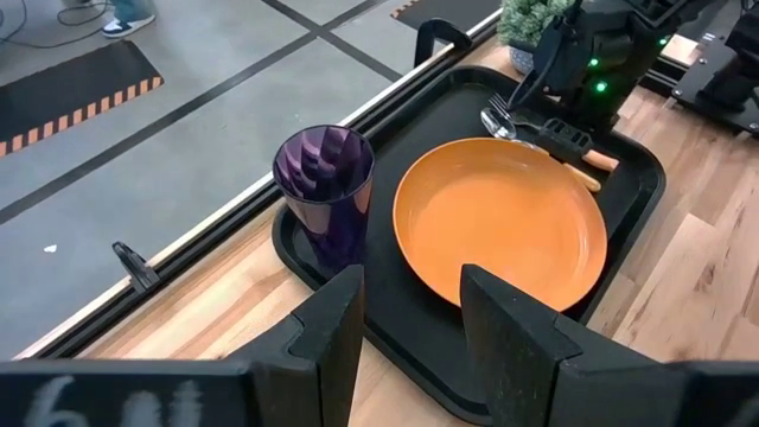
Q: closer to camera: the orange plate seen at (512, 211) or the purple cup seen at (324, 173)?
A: The purple cup
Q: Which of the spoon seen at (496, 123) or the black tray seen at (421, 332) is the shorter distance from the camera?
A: The black tray
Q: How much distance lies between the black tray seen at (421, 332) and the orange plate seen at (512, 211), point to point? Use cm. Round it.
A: About 20 centimeters
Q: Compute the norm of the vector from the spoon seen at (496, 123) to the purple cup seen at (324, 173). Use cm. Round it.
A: About 32 centimeters
